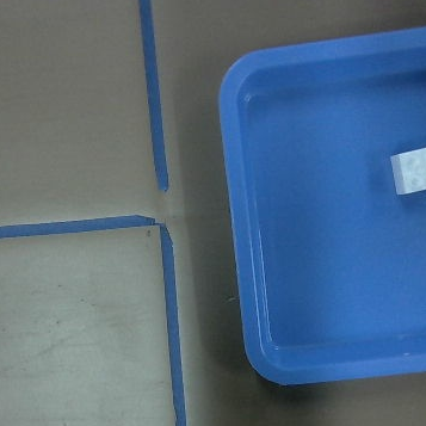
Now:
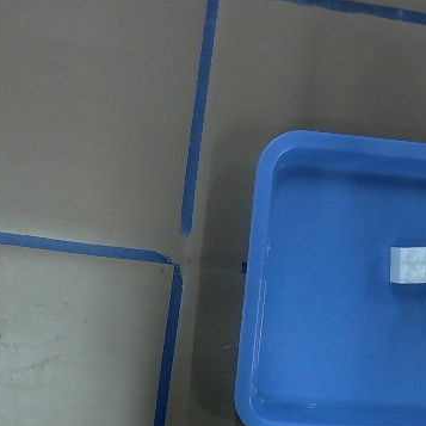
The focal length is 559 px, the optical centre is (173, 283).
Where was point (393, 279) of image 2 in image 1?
[399, 191]
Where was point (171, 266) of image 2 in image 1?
[156, 227]
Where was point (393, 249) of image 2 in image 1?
[393, 158]
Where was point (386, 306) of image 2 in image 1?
[397, 222]
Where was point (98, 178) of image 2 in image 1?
[62, 152]
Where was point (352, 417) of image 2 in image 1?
[379, 348]
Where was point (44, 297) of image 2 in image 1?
[36, 283]
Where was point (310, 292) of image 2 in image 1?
[309, 224]
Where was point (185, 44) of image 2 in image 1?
out of view
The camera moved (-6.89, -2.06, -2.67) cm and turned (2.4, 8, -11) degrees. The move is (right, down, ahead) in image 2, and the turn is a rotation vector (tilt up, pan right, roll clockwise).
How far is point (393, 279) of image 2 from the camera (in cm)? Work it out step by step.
Match in image 1: (399, 191)
Lens distortion: small
Without the rotation = (399, 191) rotated by (-2.4, -8, 11) degrees = (322, 254)
Disparity in x = 322 − 393 = -71 px
Pixels from centre = 322 − 173 = 149 px
Depth = (focal length × move right − pixels from centre × move ahead) / disparity = (559 × (-6.89) − 149 × (-2.67)) / (-71) = (-3851.51 − (-397.83)) / (-71) = -3453.68 / (-71) = 48.6 cm
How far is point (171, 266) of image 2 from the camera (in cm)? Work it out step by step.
Match in image 1: (156, 227)
Lens distortion: small
Without the rotation = (156, 227) rotated by (-2.4, -8, 11) degrees = (87, 240)
Disparity in x = 87 − 171 = -84 px
Pixels from centre = 87 − 173 = -86 px
Depth = (focal length × move right − pixels from centre × move ahead) / disparity = (559 × (-6.89) − (-86) × (-2.67)) / (-84) = (-3851.51 − 229.62) / (-84) = -4081.13 / (-84) = 48.6 cm
